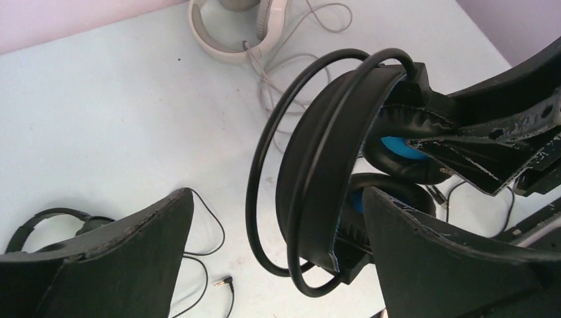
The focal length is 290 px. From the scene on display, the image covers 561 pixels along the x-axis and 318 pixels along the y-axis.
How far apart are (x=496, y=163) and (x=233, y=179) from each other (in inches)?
14.80

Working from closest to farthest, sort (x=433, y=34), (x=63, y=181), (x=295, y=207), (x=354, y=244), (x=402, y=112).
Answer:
(x=295, y=207), (x=402, y=112), (x=354, y=244), (x=63, y=181), (x=433, y=34)

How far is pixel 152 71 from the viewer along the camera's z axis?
0.548 m

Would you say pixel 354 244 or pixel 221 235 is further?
pixel 221 235

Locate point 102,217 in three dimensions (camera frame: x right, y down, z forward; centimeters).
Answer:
(-27.4, 8.8, 42.9)

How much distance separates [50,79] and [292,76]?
455 mm

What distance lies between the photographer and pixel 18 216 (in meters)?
0.443

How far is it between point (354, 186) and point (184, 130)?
352 millimetres

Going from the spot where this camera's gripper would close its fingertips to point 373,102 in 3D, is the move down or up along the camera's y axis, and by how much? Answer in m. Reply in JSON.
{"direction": "up", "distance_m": 0.049}

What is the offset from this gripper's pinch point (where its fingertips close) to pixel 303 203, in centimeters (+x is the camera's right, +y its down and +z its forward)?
(1.4, 0.6, 0.4)

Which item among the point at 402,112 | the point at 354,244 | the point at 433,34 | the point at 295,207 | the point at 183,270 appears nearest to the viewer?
the point at 295,207

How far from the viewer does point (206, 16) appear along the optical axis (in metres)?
0.601

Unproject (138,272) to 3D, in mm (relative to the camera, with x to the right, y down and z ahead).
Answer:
(-46, 36, 90)

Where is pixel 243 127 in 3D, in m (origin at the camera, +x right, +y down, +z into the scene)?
(-0.072, -0.059, 0.526)

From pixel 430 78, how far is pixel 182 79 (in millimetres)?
509

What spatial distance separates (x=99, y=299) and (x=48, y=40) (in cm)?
68.9

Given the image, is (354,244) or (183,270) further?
(183,270)

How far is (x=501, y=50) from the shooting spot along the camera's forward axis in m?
0.682

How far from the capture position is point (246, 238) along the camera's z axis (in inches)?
18.22

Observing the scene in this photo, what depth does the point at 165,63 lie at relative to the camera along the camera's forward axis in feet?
1.824

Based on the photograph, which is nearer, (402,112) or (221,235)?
(402,112)

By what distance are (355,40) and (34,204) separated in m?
0.667

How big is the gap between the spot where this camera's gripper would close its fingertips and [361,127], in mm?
56

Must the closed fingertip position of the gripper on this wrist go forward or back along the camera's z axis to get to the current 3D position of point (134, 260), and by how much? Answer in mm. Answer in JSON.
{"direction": "back", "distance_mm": 62}

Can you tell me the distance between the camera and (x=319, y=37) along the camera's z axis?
60.9cm

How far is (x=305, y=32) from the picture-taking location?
610 millimetres

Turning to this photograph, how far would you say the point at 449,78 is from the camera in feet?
1.980
